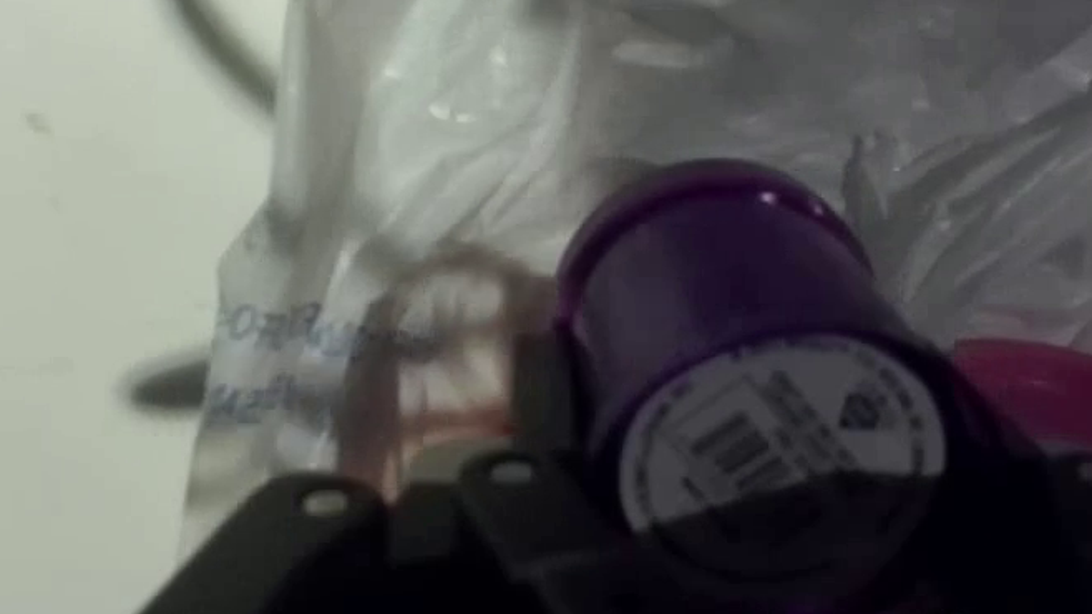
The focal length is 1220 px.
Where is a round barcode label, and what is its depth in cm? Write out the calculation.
Pixel: (787, 442)
Edges: (621, 479), (945, 445)
Size in pixels = sqrt((945 - 621)**2 + (479 - 445)**2) = 326 px
Physical size ~ 3.5 cm
Depth = focal length * physical size / size in pixels = 1220 * 3.5 / 326 = 13.1 cm
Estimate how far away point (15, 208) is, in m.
0.217
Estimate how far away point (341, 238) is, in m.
0.183
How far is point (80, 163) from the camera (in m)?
0.214
